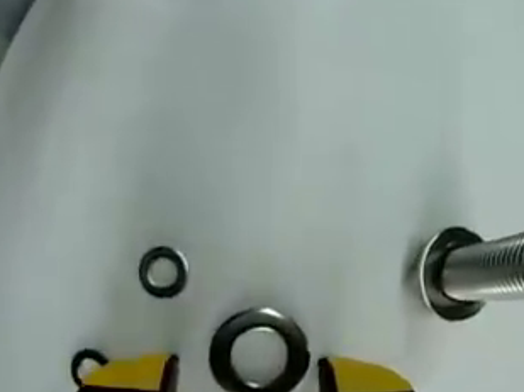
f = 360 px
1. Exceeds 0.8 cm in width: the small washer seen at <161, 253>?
Yep
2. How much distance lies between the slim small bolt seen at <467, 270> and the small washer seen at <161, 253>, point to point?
About 11 cm, straight-line.
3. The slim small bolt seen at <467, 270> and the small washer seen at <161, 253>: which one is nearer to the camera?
The slim small bolt.
